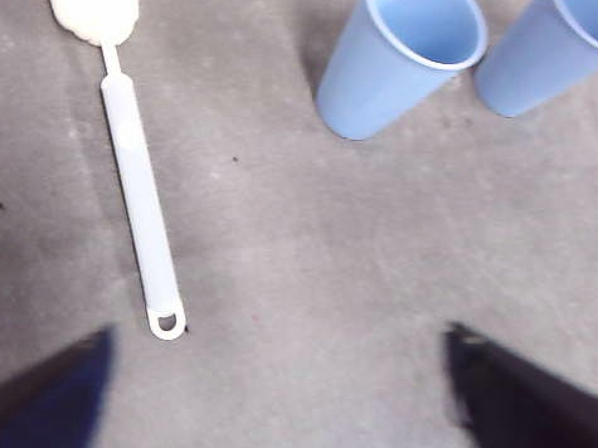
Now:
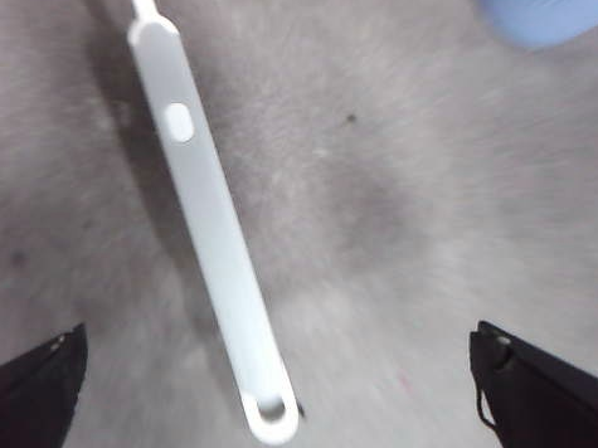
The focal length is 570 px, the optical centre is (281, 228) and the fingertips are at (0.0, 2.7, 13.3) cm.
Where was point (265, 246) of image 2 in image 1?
[172, 224]
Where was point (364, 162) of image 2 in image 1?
[241, 185]
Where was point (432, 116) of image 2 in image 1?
[285, 166]
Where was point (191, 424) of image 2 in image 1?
[110, 326]
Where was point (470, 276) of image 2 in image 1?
[302, 262]
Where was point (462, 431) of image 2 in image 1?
[288, 353]
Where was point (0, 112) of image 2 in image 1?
[2, 116]
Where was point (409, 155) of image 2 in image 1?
[269, 186]
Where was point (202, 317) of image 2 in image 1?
[125, 261]
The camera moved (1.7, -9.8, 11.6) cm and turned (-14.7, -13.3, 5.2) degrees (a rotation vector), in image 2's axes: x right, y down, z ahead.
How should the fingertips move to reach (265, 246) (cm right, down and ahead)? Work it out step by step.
In image 1: (172, 224)
Lens distortion: small
Without the rotation = (172, 224) rotated by (14.7, 13.3, -5.2) degrees = (298, 79)
Disparity in y = 79 - 246 = -167 px
Pixels from centre = 79 - 228 = -149 px
Depth = (focal length * move down - pixels from centre * move ahead) / disparity = (570 * (-9.8) - (-149) * 11.6) / (-167) = (-5586 - (-1728.4)) / (-167) = -3857.6 / (-167) = 23.1 cm
Right of the camera = (x - centre x) * depth / focal length = (265 - 281) * 23.1 / 570 = -0.6 cm
Down from the camera = (y - centre y) * depth / focal length = (246 - 228) * 23.1 / 570 = 0.7 cm
From the fingertips = (right, down, depth) - fingertips = (-0.6, 0.7, 23.1) - (0.0, 2.7, 13.3) = (-0.6, -2.0, 9.8) cm
Between the fingers? no
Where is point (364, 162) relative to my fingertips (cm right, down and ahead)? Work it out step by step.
In image 1: (241, 185)
Lens distortion: small
Without the rotation = (241, 185) rotated by (14.7, 13.3, -5.2) degrees = (365, 28)
Disparity in y = 28 - 162 = -134 px
Pixels from centre = 28 - 228 = -200 px
Depth = (focal length * move down - pixels from centre * move ahead) / disparity = (570 * (-9.8) - (-200) * 11.6) / (-134) = (-5586 - (-2320)) / (-134) = -3266 / (-134) = 24.4 cm
Right of the camera = (x - centre x) * depth / focal length = (364 - 281) * 24.4 / 570 = 3.6 cm
Down from the camera = (y - centre y) * depth / focal length = (162 - 228) * 24.4 / 570 = -2.8 cm
From the fingertips = (right, down, depth) - fingertips = (3.6, -2.8, 24.4) - (0.0, 2.7, 13.3) = (3.6, -5.5, 11.1) cm
Between the fingers? no
